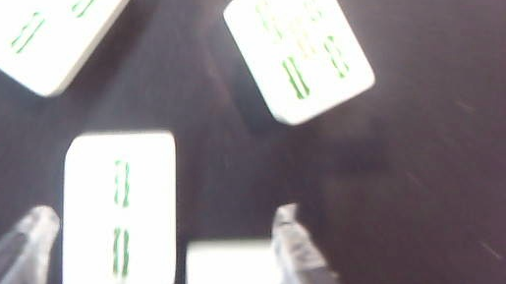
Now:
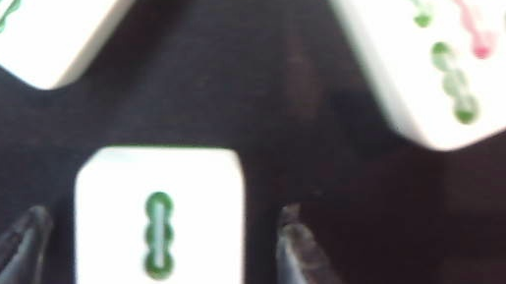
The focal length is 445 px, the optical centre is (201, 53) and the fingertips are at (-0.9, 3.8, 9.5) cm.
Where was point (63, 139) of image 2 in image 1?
[53, 133]
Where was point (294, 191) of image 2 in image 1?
[212, 163]
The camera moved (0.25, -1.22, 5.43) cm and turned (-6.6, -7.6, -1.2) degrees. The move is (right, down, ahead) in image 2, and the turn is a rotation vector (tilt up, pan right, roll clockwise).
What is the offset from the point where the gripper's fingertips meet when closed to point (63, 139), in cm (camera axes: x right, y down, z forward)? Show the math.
Match in image 1: (53, 133)
Lens distortion: small
Without the rotation = (53, 133) rotated by (6.6, 7.6, 1.2) degrees = (117, 77)
Disparity in y = 77 - 139 = -62 px
Pixels from centre = 77 - 53 = 24 px
Depth = (focal length * move down - pixels from centre * move ahead) / disparity = (445 * (-1.22) - 24 * 5.43) / (-62) = (-542.9 - 130.32) / (-62) = -673.22 / (-62) = 10.9 cm
Right of the camera = (x - centre x) * depth / focal length = (63 - 201) * 10.9 / 445 = -3.4 cm
Down from the camera = (y - centre y) * depth / focal length = (139 - 53) * 10.9 / 445 = 2.1 cm
From the fingertips = (right, down, depth) - fingertips = (-3.4, 2.1, 10.9) - (-0.9, 3.8, 9.5) = (-2.5, -1.7, 1.4) cm
Would the fingertips close on that exact spot? no
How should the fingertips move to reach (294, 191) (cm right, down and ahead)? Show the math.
Match in image 1: (212, 163)
Lens distortion: small
Without the rotation = (212, 163) rotated by (6.6, 7.6, 1.2) degrees = (269, 112)
Disparity in y = 112 - 191 = -79 px
Pixels from centre = 112 - 53 = 59 px
Depth = (focal length * move down - pixels from centre * move ahead) / disparity = (445 * (-1.22) - 59 * 5.43) / (-79) = (-542.9 - 320.37) / (-79) = -863.27 / (-79) = 10.9 cm
Right of the camera = (x - centre x) * depth / focal length = (294 - 201) * 10.9 / 445 = 2.3 cm
Down from the camera = (y - centre y) * depth / focal length = (191 - 53) * 10.9 / 445 = 3.4 cm
From the fingertips = (right, down, depth) - fingertips = (2.3, 3.4, 10.9) - (-0.9, 3.8, 9.5) = (3.2, -0.4, 1.4) cm
Would the fingertips close on that exact spot? maybe
